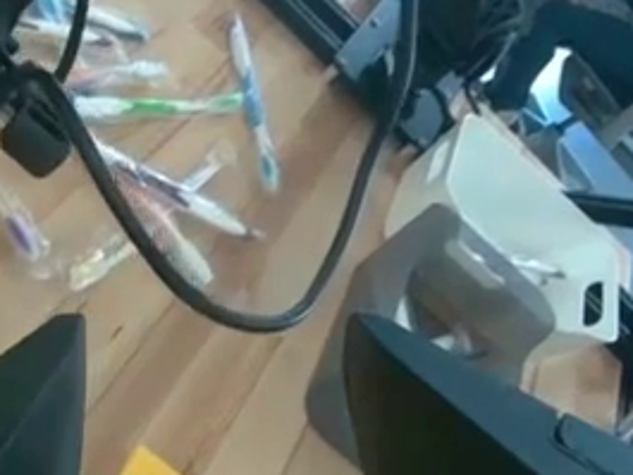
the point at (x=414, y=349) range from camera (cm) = 9.7
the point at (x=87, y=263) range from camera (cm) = 47.0
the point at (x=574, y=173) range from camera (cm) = 280.7
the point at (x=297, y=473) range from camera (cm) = 50.8
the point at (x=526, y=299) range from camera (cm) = 64.7
